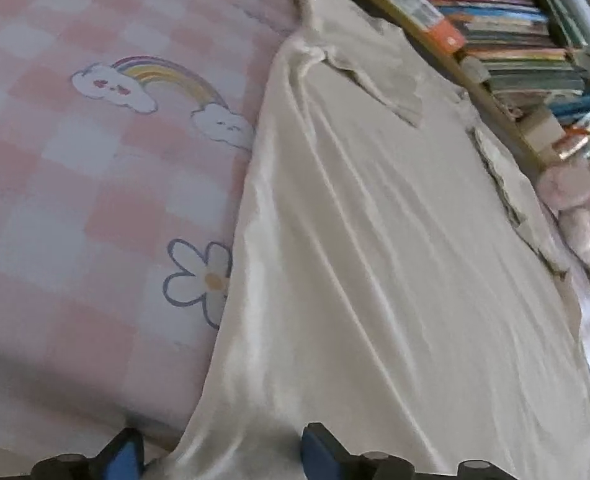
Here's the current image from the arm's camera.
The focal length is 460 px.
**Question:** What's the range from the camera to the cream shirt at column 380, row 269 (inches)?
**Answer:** Around 9.6 in

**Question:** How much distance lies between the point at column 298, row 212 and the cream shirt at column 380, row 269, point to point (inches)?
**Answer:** Around 2.3 in

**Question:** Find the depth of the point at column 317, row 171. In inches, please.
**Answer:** Around 9.6 in

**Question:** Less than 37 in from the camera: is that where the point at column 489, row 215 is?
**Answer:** Yes

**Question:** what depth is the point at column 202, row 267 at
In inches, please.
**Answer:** Around 6.6 in

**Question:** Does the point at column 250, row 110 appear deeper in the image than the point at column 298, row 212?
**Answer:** Yes

